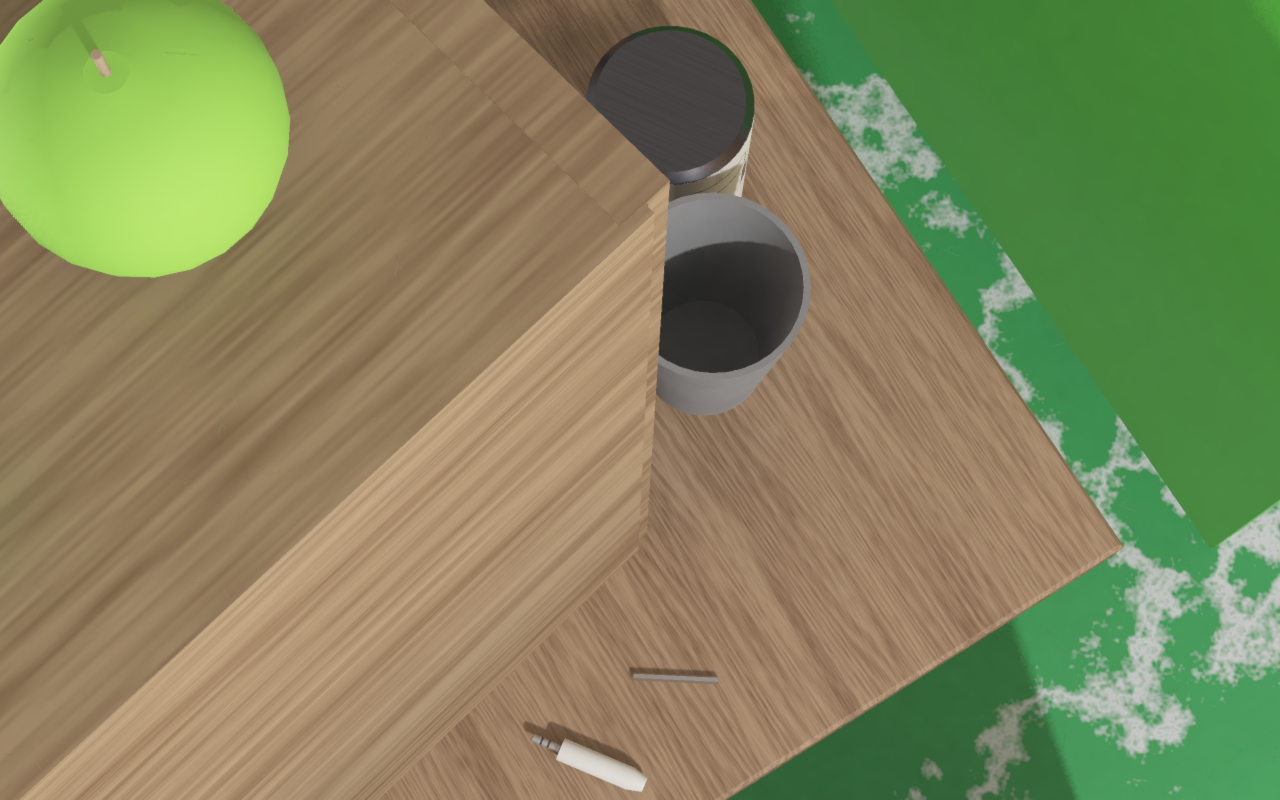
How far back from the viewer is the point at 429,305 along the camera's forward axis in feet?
1.88

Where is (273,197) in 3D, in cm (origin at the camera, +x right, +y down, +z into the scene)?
(-9.5, -5.2, 58.1)

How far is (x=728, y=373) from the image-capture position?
0.94 meters

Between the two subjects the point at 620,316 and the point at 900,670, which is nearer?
the point at 620,316

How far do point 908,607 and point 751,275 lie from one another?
0.17 metres

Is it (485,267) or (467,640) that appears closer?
(485,267)

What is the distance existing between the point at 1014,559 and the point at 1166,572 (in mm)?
746

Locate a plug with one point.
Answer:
(595, 764)

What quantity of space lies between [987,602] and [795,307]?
17.5 centimetres

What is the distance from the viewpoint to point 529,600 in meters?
0.91

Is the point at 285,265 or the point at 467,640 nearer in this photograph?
the point at 285,265

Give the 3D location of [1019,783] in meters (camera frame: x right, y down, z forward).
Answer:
(0.288, 0.291, 1.703)

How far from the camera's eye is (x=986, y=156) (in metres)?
1.73

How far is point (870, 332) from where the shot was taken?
1.07 metres

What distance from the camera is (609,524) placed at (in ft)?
3.00

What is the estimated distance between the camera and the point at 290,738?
2.439 ft

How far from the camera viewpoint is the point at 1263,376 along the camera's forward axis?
4.848 feet

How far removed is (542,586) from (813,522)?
0.18 metres
